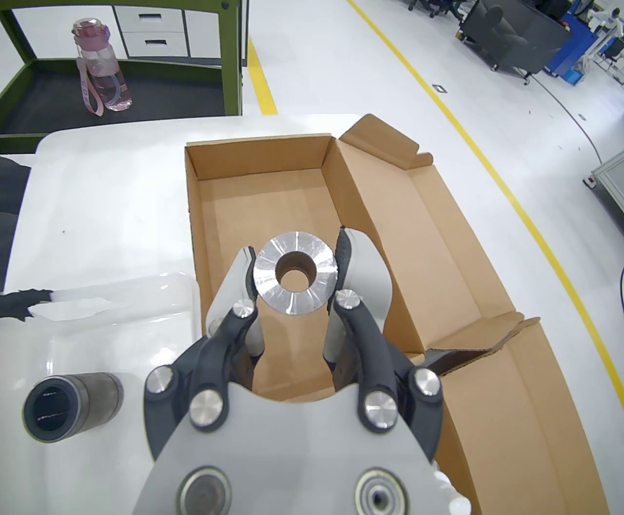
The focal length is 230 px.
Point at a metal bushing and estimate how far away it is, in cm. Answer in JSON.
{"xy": [300, 251], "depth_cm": 11.5}
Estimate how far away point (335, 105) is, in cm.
148.6
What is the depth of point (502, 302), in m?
0.37
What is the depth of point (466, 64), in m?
2.26
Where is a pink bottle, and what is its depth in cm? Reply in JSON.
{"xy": [91, 36], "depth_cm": 47.5}
